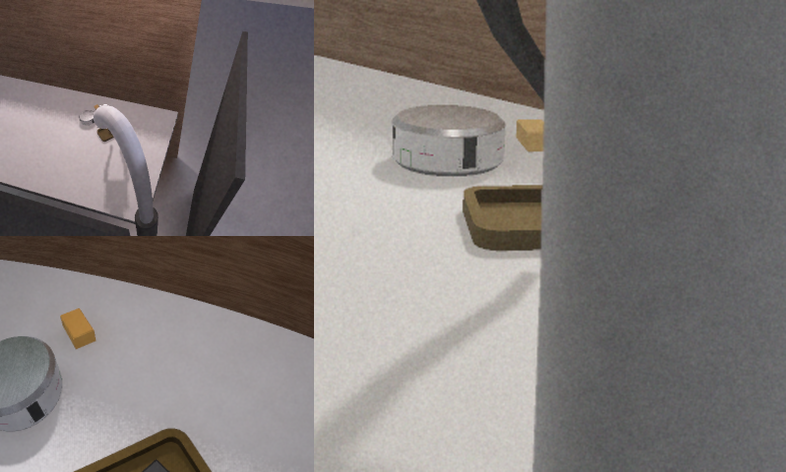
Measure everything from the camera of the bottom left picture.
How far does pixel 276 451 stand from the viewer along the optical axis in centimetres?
21.9

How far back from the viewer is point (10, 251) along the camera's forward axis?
787mm

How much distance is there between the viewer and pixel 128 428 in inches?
9.08

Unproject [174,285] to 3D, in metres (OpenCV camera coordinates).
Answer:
(0.041, -0.162, 0.676)

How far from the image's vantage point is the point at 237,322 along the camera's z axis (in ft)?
1.05

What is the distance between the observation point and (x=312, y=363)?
28.5 centimetres

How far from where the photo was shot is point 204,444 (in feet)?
0.73

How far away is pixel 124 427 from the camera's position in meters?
0.23

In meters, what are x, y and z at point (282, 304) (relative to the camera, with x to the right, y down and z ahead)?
(0.272, -0.113, 0.594)

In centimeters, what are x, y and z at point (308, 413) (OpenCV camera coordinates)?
(14.2, 5.3, 24.3)

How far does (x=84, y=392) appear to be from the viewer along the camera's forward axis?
25.3 cm

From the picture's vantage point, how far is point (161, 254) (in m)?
0.63
